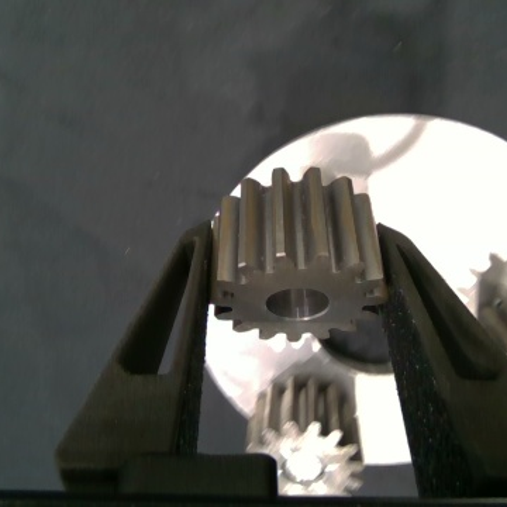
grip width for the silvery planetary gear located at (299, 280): 38 millimeters
